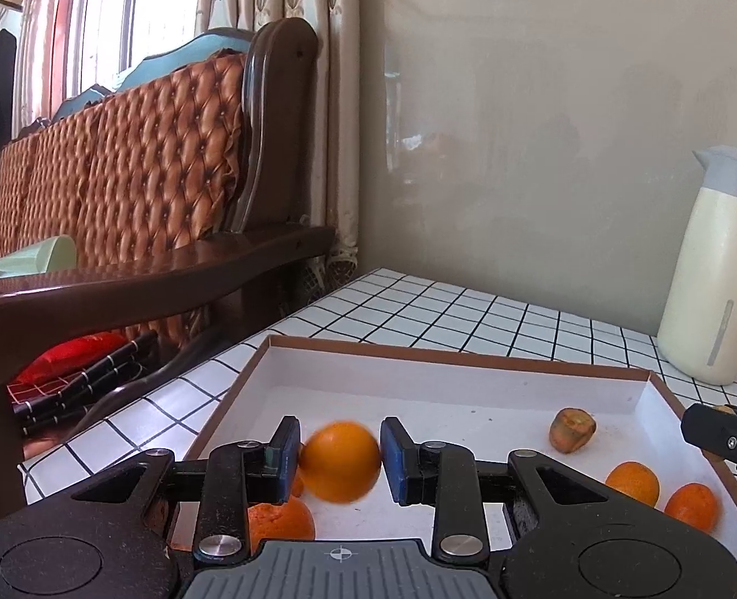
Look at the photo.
Input: From the camera's point of view, is the brown-rimmed white box @ (452,372) or the blurred orange @ (340,461) farther away?
Output: brown-rimmed white box
Input: the surface at (220,479) or the surface at (62,372) nearer to camera
Output: surface at (220,479)
Input: What's the depth to the surface at (575,301)? Measure in millimeters. Digits only.
Output: 539
Input: How far is the surface at (195,139) from me, looking through this camera? Measure in millimeters. Digits only.
Output: 533
Input: What's the z-distance of the surface at (45,47) from the camera? Measure in millimeters. Digits only.
Output: 1033
Input: Under 840 millimeters from the camera, the surface at (408,134)?
Output: Yes.
Input: How long would a straight line from the blurred orange @ (340,461) to the brown-rimmed white box @ (452,372) be? Measure in millimeters. Digits only.
Output: 189
